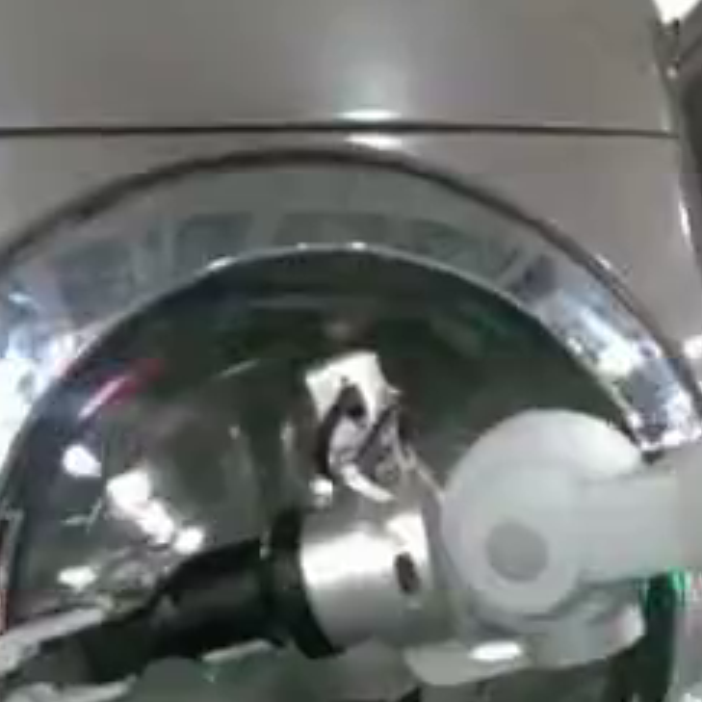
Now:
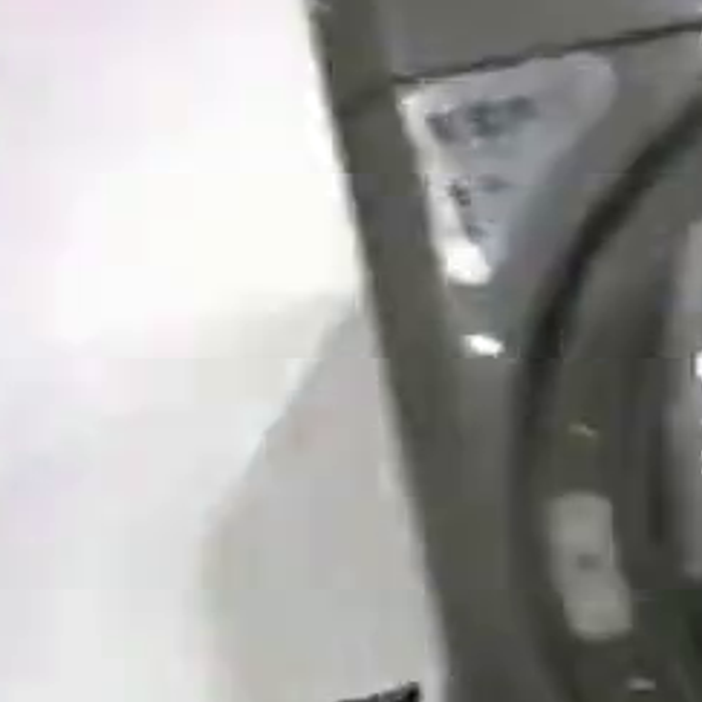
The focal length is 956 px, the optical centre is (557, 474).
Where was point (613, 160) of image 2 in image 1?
out of view
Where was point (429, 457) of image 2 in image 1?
out of view
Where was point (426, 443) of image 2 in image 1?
out of view
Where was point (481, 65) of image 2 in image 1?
out of view
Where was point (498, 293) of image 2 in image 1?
out of view
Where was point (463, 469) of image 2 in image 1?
out of view
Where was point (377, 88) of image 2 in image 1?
out of view
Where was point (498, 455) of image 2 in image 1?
out of view
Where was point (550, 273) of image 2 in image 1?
out of view
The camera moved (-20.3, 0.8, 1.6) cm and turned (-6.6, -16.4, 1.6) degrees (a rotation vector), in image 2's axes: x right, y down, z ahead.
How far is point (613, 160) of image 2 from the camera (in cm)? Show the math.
Match in image 1: out of view, so can't triangulate
Estimated depth ≈ 56.4 cm
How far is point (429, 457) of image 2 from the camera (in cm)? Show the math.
Match in image 1: out of view, so can't triangulate
Estimated depth ≈ 56.9 cm
